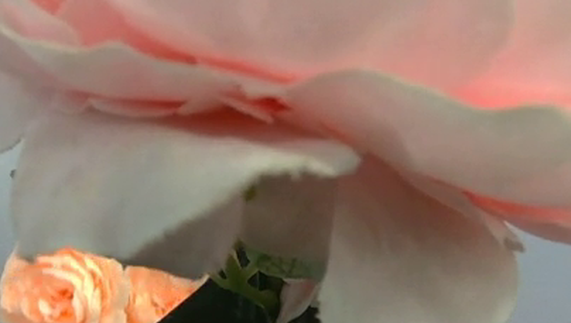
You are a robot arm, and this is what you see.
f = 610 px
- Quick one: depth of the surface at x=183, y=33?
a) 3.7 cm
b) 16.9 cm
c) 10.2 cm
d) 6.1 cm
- d
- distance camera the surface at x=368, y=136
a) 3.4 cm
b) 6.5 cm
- b
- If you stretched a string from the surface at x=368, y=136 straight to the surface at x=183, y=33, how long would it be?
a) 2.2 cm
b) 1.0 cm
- a
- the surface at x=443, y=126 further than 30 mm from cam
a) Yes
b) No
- a
